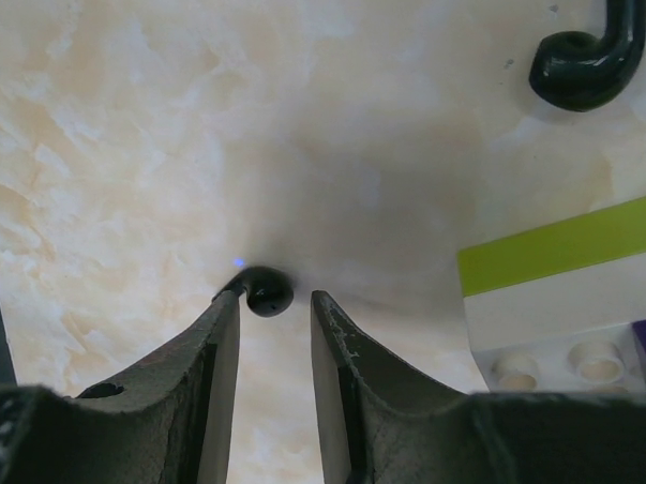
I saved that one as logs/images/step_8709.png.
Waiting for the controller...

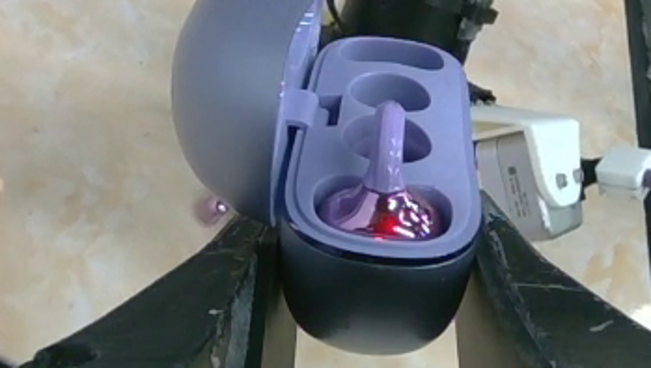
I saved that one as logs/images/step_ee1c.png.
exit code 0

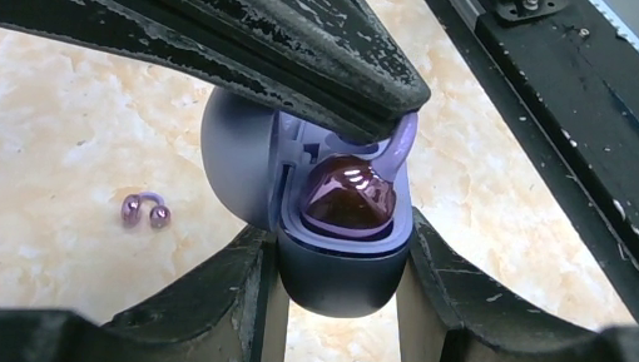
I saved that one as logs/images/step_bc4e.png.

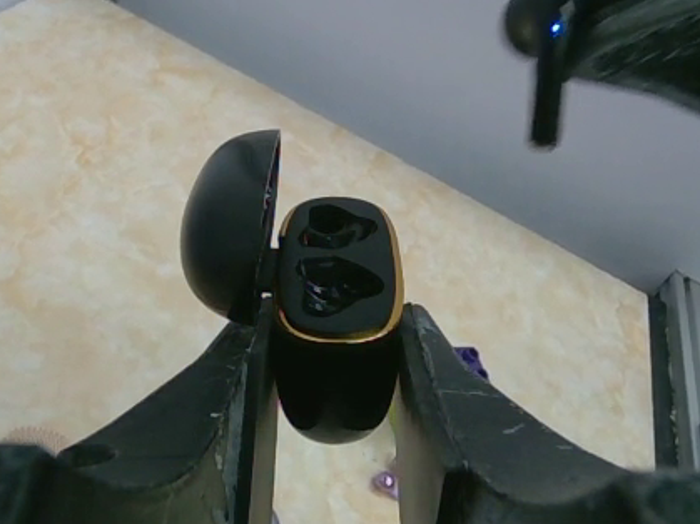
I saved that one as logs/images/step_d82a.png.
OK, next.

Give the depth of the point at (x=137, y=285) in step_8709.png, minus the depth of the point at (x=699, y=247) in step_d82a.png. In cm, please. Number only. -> -63.3
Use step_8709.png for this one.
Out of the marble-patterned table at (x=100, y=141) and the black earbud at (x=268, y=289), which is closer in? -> marble-patterned table
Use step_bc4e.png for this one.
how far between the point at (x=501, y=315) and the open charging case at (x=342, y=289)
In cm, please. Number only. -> 3.5
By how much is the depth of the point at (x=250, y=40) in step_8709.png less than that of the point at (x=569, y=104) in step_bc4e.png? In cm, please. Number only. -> 31.0
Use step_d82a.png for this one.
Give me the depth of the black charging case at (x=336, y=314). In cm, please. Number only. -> 12.0
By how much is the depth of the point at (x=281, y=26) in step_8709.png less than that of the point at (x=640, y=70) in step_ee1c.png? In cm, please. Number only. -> 54.8
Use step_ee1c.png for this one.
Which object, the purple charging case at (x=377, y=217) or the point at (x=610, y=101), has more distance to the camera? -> point at (x=610, y=101)
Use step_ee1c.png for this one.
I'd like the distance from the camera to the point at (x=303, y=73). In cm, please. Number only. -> 12.5
